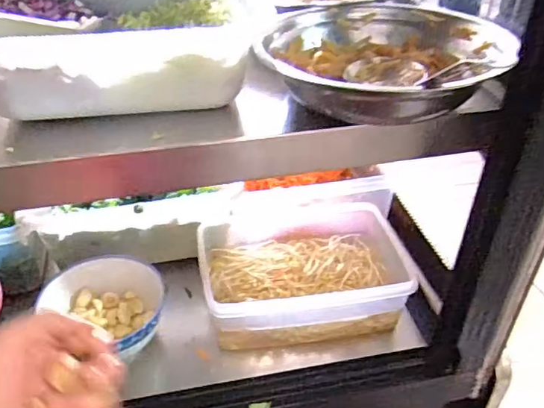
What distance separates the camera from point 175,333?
63.2 centimetres

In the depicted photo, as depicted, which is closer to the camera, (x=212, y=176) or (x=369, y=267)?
(x=212, y=176)

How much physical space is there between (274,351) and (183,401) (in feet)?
0.54

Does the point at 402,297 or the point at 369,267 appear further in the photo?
the point at 369,267

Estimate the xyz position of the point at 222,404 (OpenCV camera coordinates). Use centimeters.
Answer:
(-6.5, 25.8, 68.1)

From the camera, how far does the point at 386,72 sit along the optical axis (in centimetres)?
48.7

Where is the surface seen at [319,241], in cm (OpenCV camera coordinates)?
(5.9, 4.7, 66.9)

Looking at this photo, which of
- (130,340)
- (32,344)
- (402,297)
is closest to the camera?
(32,344)

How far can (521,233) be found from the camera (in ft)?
1.43

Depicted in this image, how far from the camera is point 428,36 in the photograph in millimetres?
490

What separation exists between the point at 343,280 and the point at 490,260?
7.82 inches

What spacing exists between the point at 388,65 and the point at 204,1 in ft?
0.61

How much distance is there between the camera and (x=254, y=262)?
2.097 feet

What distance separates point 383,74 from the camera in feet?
1.59

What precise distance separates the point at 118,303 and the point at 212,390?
18.6cm

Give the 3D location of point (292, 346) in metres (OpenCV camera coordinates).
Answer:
(0.022, 0.156, 0.585)

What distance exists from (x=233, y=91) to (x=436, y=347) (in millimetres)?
359

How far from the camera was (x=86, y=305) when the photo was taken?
0.57 m

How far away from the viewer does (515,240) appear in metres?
0.44

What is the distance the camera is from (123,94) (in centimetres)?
41.3

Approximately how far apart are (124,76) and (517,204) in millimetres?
313

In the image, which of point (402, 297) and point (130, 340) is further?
point (402, 297)

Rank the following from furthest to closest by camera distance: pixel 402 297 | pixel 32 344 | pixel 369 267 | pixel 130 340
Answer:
1. pixel 369 267
2. pixel 402 297
3. pixel 130 340
4. pixel 32 344
